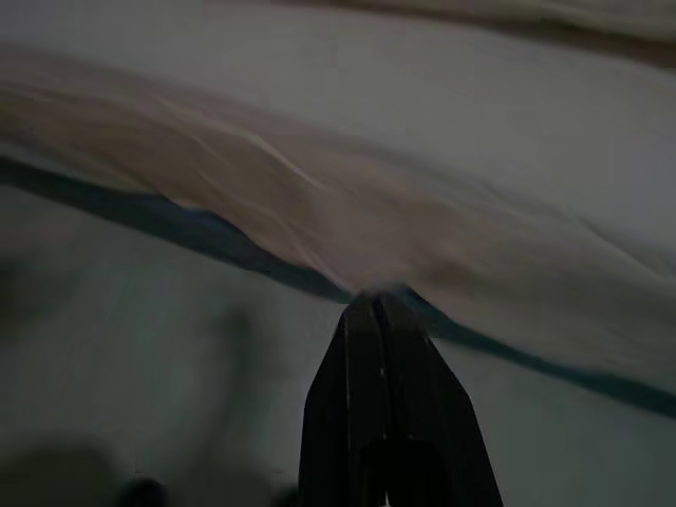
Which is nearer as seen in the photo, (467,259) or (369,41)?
(369,41)

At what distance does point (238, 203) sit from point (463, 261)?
21.8cm

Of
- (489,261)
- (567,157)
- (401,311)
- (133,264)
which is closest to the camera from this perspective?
(401,311)

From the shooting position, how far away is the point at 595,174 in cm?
28.7

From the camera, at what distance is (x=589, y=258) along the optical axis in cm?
31.5

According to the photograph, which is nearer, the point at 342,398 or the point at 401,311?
the point at 342,398

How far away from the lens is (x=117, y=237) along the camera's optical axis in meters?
0.830

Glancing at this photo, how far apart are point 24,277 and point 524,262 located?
89.4cm

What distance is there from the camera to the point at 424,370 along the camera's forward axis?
7.8cm

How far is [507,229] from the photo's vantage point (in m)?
0.316

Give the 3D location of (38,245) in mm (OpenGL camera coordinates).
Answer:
(-581, 8, -835)

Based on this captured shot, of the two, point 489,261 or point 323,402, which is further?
point 489,261

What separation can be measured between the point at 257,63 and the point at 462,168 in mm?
161

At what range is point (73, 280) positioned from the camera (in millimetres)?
822

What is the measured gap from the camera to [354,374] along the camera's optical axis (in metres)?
0.076

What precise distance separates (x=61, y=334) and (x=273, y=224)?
2.030 feet

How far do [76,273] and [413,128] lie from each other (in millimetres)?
778

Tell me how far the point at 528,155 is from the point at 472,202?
47 millimetres

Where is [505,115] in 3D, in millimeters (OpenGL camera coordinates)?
(113, 91, -291)

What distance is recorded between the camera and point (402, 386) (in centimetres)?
7.3

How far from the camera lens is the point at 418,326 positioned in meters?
0.089

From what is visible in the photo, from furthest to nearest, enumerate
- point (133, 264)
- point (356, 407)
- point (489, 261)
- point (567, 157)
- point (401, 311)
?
point (133, 264)
point (489, 261)
point (567, 157)
point (401, 311)
point (356, 407)

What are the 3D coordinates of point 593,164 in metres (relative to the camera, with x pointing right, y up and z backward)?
(0.171, 0.057, -0.288)
